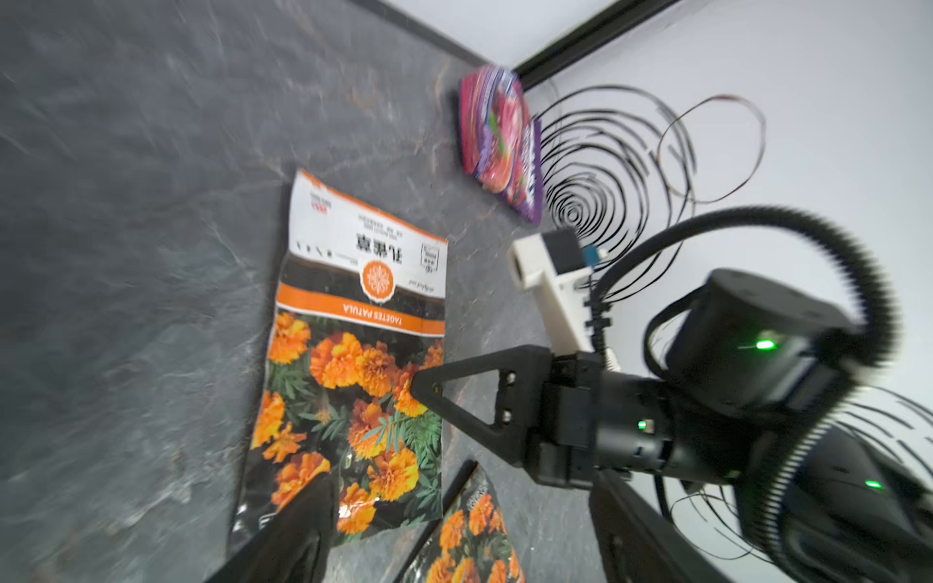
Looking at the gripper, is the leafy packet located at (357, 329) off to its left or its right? Easy: left.
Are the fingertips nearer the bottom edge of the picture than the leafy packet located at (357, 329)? Yes.
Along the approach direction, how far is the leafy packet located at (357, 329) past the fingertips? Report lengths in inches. 3.9in forward.
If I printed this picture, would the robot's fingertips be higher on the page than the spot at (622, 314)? No.
